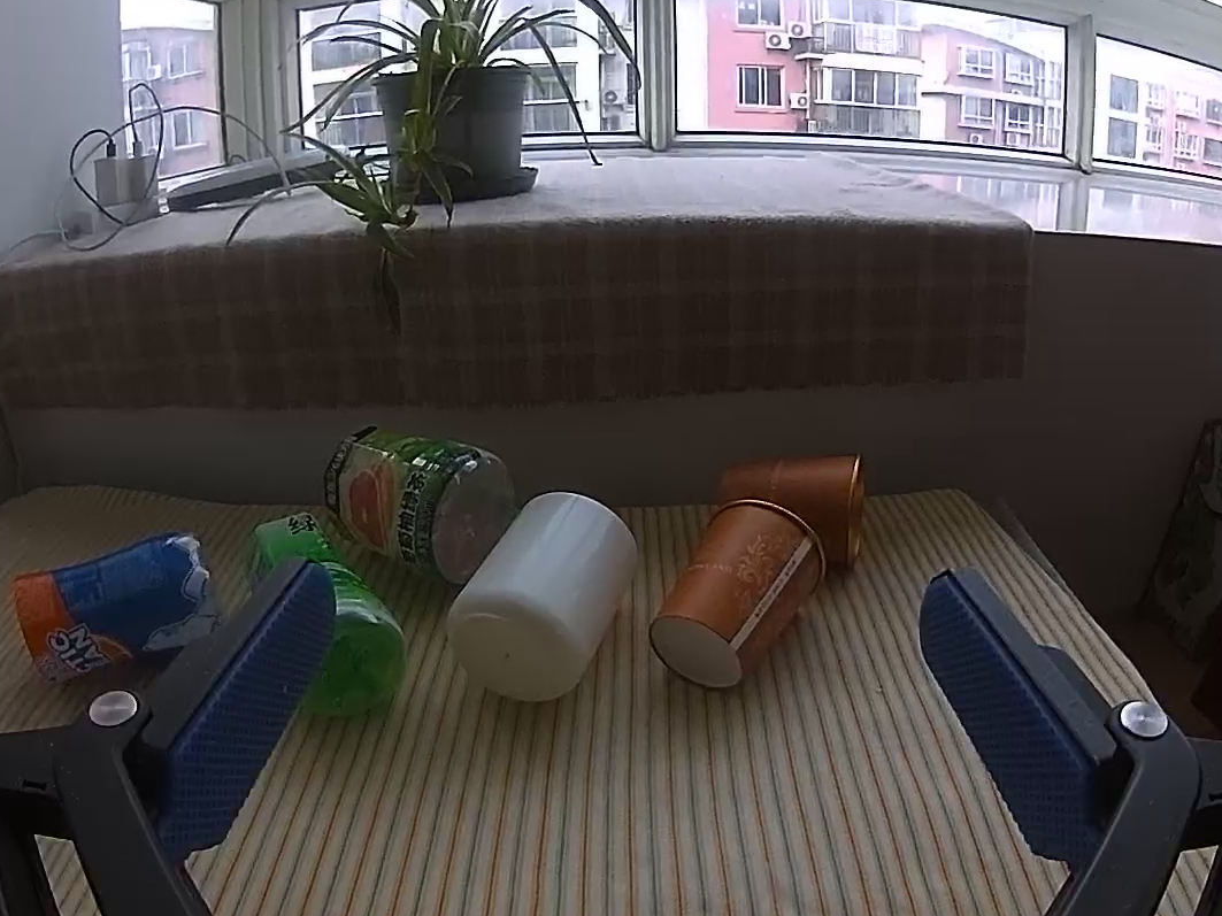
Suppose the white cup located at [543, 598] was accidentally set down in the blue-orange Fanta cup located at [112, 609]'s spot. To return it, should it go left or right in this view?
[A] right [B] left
[A]

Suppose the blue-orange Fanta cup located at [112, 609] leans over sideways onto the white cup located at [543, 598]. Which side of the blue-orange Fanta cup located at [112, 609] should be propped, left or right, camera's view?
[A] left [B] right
[B]

